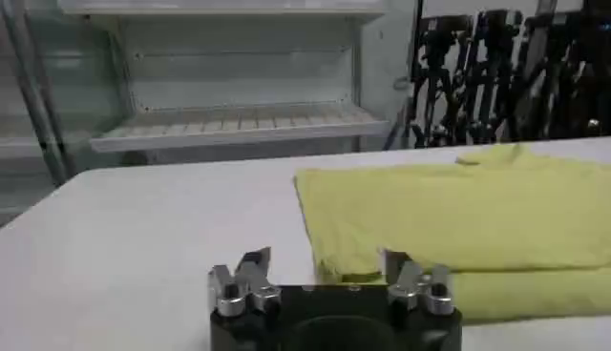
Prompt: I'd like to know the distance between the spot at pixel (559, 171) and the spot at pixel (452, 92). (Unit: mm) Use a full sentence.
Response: As the crow flies, the spot at pixel (559, 171) to the spot at pixel (452, 92) is 665mm.

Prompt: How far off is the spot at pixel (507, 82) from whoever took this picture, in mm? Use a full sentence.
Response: From where the picture was taken, the spot at pixel (507, 82) is about 1303mm away.

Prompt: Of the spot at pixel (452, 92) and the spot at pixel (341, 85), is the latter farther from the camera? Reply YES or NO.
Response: YES

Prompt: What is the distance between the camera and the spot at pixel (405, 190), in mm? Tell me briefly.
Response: The depth of the spot at pixel (405, 190) is 432mm.

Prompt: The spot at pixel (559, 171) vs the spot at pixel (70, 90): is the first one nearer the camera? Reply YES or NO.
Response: YES

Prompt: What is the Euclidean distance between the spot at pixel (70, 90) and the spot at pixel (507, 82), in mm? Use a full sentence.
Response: As the crow flies, the spot at pixel (70, 90) to the spot at pixel (507, 82) is 1558mm.

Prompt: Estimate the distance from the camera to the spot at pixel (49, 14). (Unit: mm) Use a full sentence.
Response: The camera is separated from the spot at pixel (49, 14) by 788mm.

